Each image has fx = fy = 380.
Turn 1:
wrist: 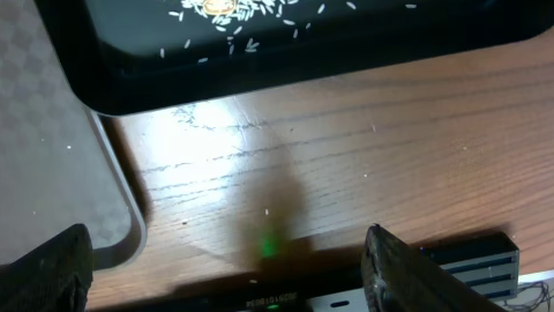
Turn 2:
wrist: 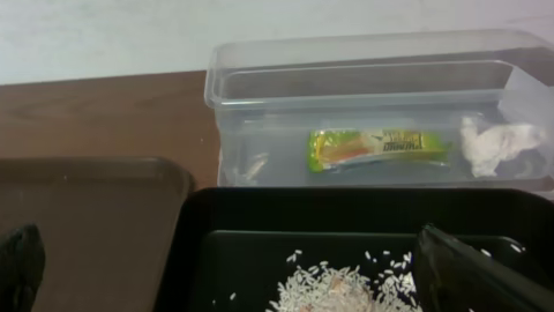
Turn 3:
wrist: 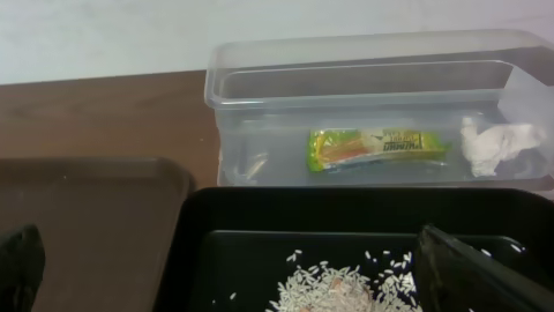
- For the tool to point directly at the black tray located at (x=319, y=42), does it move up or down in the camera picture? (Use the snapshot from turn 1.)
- up
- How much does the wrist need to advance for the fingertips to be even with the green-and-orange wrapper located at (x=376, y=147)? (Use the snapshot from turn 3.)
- 23.2cm
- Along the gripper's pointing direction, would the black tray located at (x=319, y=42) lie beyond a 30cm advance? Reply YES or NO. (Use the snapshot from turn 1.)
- NO
